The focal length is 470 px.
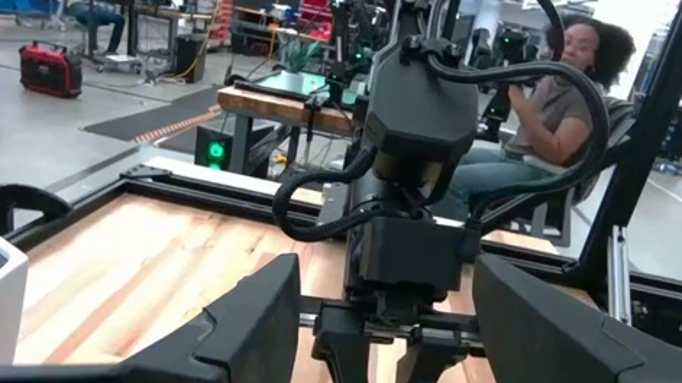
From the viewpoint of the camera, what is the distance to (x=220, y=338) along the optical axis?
67 millimetres

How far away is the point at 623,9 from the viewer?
13.071ft

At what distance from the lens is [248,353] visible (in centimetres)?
6.7

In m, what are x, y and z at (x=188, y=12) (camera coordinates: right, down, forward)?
(-1.518, -1.798, 4.753)

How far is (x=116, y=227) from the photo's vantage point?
24.72 inches

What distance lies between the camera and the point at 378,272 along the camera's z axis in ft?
0.832

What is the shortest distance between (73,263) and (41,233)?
0.067m

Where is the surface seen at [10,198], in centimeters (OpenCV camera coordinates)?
(-39.8, 0.9, 57.4)

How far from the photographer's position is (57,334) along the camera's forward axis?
0.427 metres

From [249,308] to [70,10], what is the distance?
5.732m

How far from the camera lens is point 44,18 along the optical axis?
4969 mm

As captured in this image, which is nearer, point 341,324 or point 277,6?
point 341,324

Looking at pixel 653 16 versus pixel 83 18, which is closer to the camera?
pixel 653 16

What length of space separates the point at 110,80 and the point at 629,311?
17.336ft

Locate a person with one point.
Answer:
(556, 93)

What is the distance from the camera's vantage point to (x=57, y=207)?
0.592 m

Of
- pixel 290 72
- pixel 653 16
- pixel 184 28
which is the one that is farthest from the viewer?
pixel 184 28

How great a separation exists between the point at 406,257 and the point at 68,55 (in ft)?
14.752
